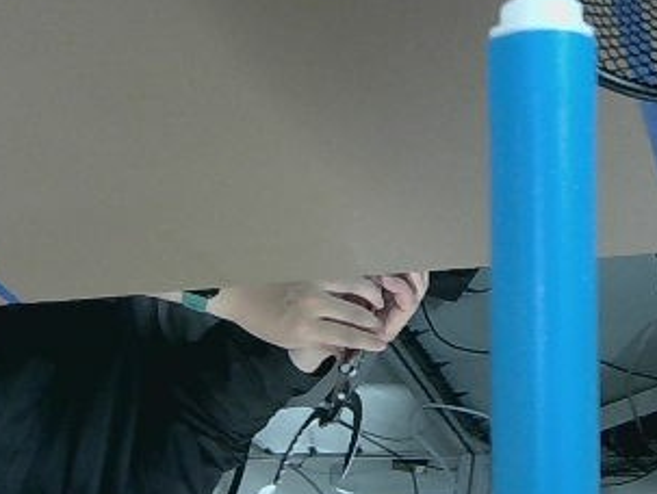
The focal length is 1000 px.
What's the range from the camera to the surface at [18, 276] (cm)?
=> 65.2 centimeters
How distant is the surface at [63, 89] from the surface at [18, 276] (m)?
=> 0.202 meters
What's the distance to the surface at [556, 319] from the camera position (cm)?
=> 12.2 centimeters
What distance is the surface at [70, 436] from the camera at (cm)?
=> 106.6 centimeters
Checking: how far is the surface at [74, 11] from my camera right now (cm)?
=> 43.9 centimeters
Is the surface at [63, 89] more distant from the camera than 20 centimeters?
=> yep
